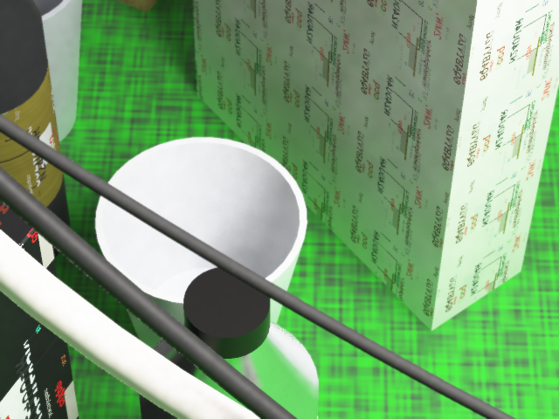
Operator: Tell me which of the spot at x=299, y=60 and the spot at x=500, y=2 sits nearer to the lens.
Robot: The spot at x=500, y=2
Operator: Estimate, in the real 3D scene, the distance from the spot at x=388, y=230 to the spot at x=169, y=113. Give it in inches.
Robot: 6.1in
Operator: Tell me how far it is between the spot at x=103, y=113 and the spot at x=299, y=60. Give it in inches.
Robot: 5.8in
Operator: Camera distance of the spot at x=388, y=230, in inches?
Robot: 31.4in
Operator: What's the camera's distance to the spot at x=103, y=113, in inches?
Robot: 35.2in
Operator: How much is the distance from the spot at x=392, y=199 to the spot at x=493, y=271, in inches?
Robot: 2.7in
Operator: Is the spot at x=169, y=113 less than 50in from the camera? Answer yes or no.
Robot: Yes
